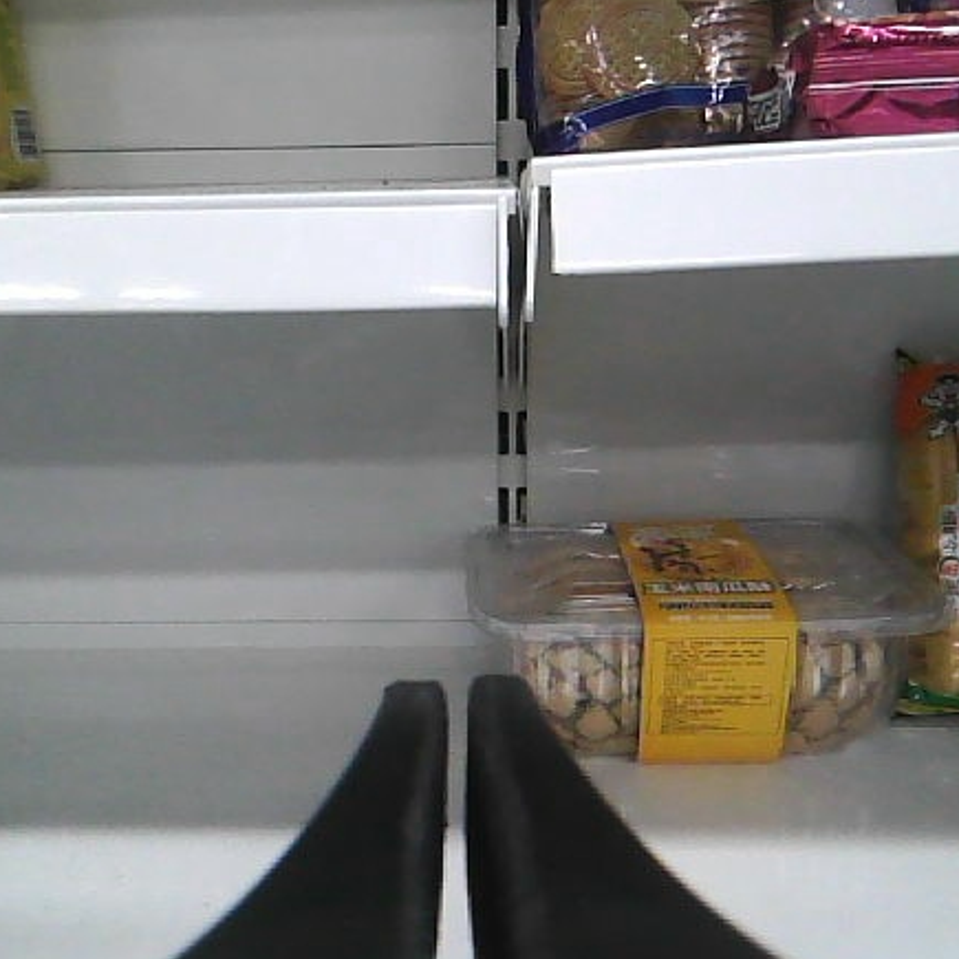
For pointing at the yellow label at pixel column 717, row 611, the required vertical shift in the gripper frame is down.
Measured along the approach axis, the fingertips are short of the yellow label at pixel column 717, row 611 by 36.8 centimetres.
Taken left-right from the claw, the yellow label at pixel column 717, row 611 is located 13.6 centimetres to the right.
